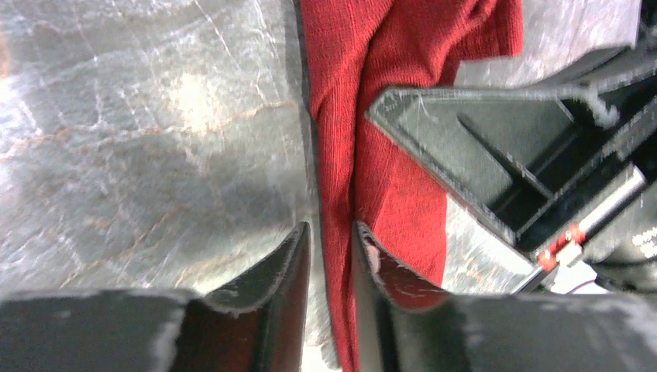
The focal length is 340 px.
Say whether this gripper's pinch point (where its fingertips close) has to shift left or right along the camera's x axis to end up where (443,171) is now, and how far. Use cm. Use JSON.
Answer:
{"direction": "right", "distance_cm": 4.7}

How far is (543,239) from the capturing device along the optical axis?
128 millimetres

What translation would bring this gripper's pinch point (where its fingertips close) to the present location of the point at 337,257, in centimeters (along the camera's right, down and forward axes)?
(0.4, 1.7, 1.8)

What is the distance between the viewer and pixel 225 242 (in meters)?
0.13

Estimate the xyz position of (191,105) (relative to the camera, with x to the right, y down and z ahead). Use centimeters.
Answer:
(-4.6, -2.6, 10.8)

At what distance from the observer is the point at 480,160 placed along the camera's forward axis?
141 millimetres

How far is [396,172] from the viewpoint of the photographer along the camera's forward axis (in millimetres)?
151

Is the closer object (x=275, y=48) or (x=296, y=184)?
(x=275, y=48)

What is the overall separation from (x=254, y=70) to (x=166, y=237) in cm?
6.6

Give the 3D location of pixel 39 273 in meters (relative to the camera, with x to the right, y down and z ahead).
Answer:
(-0.085, 0.025, 0.096)

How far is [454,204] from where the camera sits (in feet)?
0.82

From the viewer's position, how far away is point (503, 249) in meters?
0.36

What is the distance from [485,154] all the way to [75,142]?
14.3 centimetres

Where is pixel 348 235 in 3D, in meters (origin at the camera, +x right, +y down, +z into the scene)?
(0.007, 0.023, 0.162)

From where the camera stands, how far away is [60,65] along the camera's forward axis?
0.09m

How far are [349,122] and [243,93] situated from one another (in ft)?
0.14

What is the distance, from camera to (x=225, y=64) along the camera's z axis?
111 mm

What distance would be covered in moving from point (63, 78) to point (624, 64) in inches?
7.62

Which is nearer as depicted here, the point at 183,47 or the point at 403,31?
the point at 183,47

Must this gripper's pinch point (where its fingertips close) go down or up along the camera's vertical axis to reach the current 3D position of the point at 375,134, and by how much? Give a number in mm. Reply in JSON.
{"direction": "up", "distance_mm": 41}

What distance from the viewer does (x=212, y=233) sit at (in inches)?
5.02

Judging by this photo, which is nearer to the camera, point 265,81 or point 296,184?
point 265,81

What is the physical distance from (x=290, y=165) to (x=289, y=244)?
34 mm

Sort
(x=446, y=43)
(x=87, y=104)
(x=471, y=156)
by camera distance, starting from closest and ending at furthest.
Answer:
(x=87, y=104), (x=446, y=43), (x=471, y=156)

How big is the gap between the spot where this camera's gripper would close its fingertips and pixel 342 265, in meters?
0.03

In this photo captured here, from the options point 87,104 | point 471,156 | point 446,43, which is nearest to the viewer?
point 87,104
